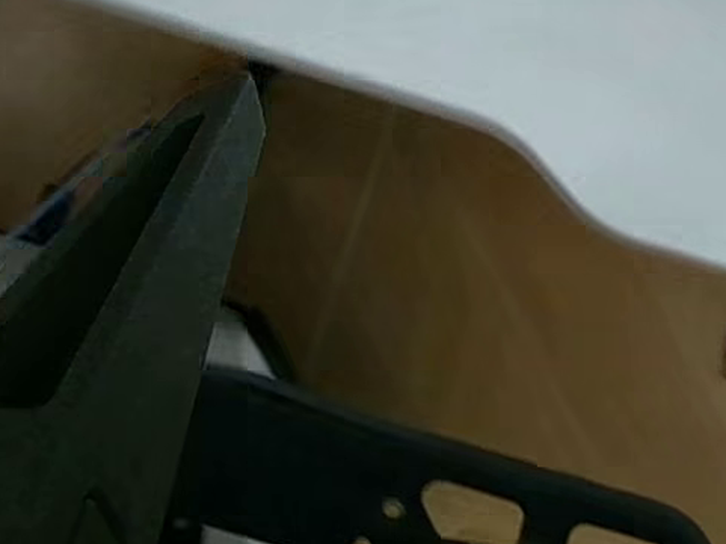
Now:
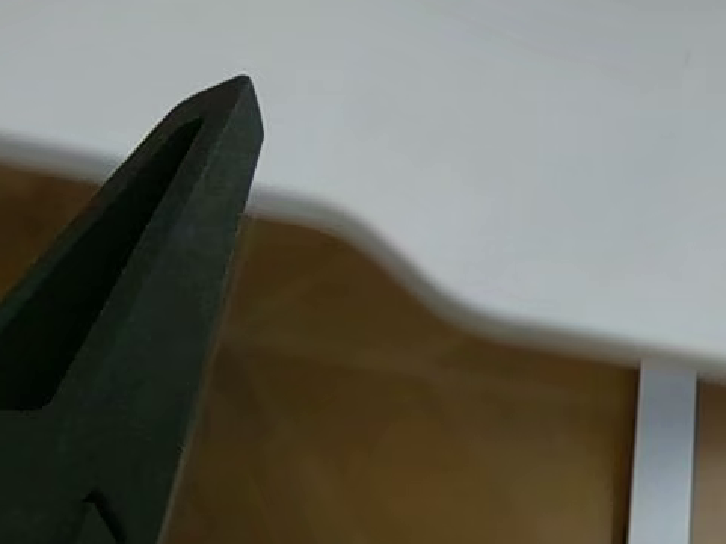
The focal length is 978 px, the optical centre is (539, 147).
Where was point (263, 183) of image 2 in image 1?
[438, 97]
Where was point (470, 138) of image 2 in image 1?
[617, 68]
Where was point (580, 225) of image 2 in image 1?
[702, 159]
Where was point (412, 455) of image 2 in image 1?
[560, 227]
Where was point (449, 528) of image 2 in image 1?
[585, 294]
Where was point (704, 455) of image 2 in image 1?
out of view
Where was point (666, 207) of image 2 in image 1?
out of view
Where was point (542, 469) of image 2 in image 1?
hidden
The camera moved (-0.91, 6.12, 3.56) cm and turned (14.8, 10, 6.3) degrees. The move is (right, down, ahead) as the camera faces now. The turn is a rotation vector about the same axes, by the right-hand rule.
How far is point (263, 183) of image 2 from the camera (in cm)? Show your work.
Same point in image 1: (438, 97)
Lens distortion: small
Corrected for the turn = (438, 97) rotated by (-14.8, -10, -6.3) degrees = (265, 378)
Shift in y = 378 - 183 = 195 px
Pixels from centre = 378 - 147 = 231 px
Depth = (focal length × move down - pixels from centre × move ahead) / shift = (978 × 6.12 - 231 × 3.56) / 195 = (5985.36 - 822.36) / 195 = 5163 / 195 = 26.5 cm
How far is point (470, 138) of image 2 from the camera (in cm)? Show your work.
Same point in image 1: (617, 68)
Lens distortion: small
Corrected for the turn = (617, 68) rotated by (-14.8, -10, -6.3) degrees = (450, 324)
Shift in y = 324 - 138 = 186 px
Pixels from centre = 324 - 147 = 177 px
Depth = (focal length × move down - pixels from centre × move ahead) / shift = (978 × 6.12 - 177 × 3.56) / 186 = (5985.36 - 630.12) / 186 = 5355.24 / 186 = 28.8 cm
